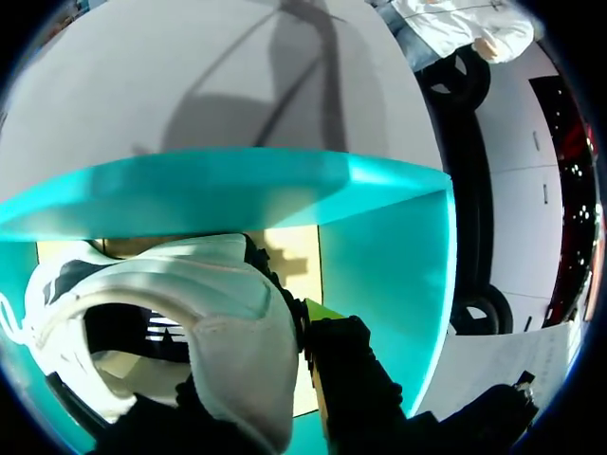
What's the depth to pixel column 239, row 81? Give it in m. 0.17m.
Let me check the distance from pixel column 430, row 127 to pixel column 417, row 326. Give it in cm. 37cm.
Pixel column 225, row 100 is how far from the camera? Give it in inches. 7in.
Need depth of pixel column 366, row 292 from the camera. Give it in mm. 128mm.
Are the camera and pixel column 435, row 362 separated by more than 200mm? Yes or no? No.
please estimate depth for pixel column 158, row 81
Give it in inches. 6in.
